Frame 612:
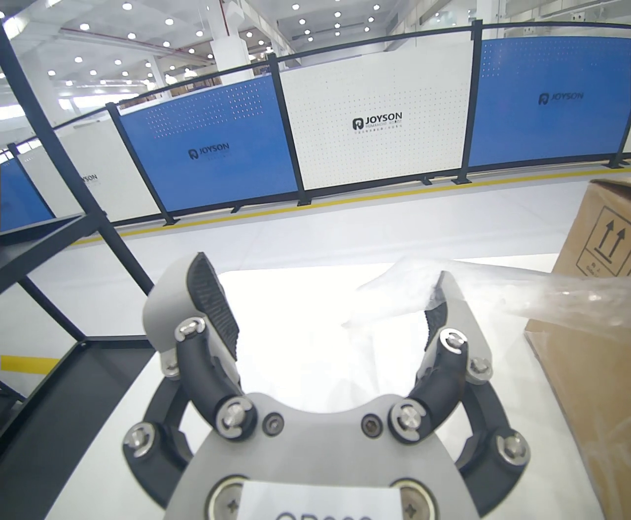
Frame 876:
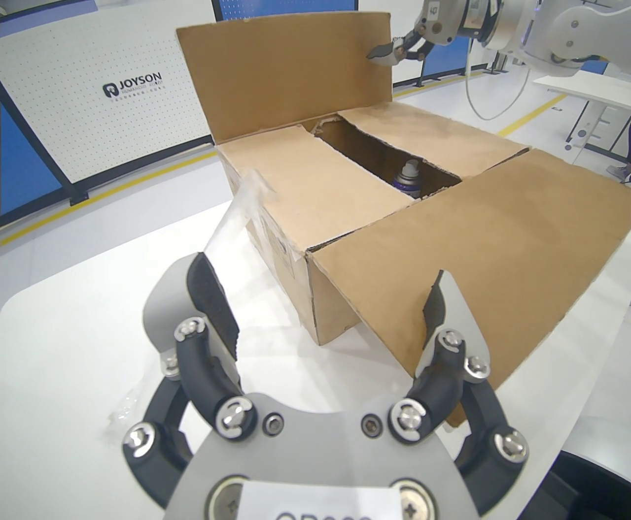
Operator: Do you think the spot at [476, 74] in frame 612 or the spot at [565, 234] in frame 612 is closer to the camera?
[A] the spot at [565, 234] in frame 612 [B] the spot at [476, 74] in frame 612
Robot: A
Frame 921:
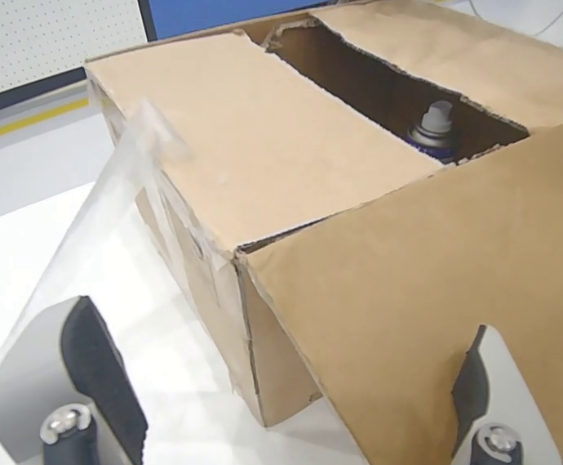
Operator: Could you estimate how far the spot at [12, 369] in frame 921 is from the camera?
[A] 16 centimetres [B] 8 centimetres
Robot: B
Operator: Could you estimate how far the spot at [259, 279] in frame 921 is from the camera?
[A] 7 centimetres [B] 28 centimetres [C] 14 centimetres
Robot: C
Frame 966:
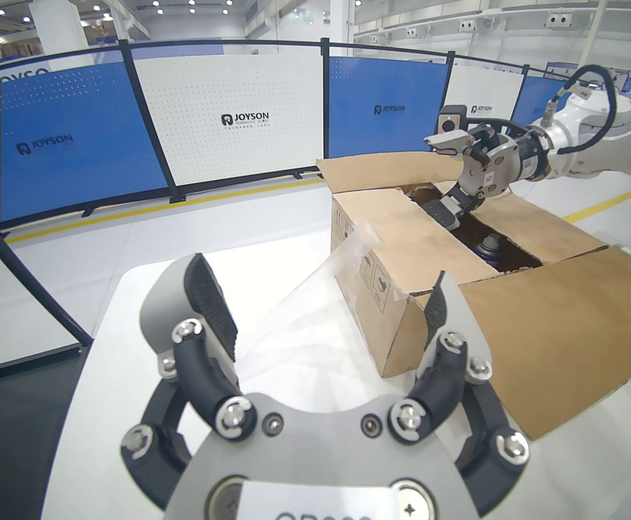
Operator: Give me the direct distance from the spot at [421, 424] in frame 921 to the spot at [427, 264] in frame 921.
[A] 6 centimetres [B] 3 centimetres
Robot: A
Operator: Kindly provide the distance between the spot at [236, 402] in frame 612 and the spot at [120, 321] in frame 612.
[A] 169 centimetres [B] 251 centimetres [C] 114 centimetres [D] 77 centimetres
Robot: A
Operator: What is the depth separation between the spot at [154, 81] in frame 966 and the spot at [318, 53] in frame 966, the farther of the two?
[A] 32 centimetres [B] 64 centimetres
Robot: A
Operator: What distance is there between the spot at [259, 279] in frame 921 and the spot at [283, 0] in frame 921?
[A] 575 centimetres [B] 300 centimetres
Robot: B
